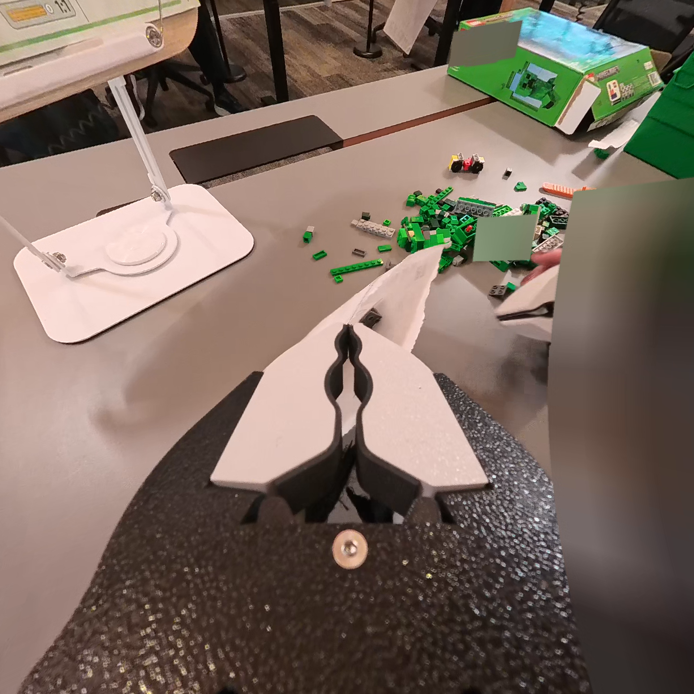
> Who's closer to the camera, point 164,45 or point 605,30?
Point 164,45
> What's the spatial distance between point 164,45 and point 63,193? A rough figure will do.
Approx. 10 in
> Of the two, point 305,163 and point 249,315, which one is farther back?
Point 305,163
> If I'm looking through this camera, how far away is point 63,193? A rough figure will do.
Approx. 15 in
